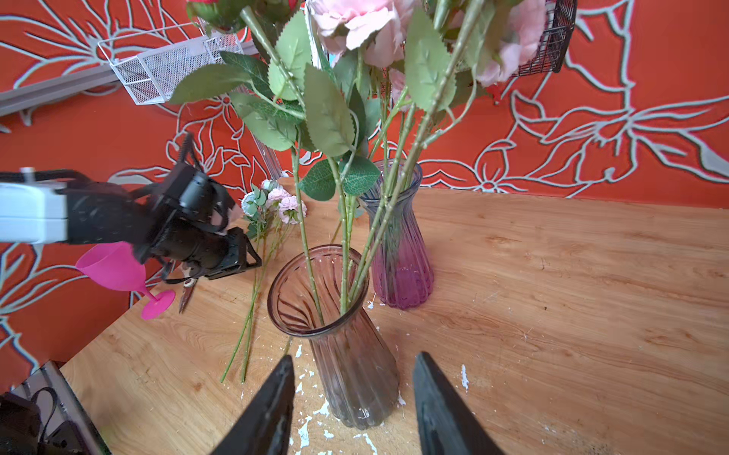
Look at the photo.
<question>How far in the gripper's pointing direction does the purple vase lie beyond the fingertips, in cm?</question>
<answer>25.8</answer>
<question>Does reaching the purple vase mean moving the hand left or right?</question>
<answer>right</answer>
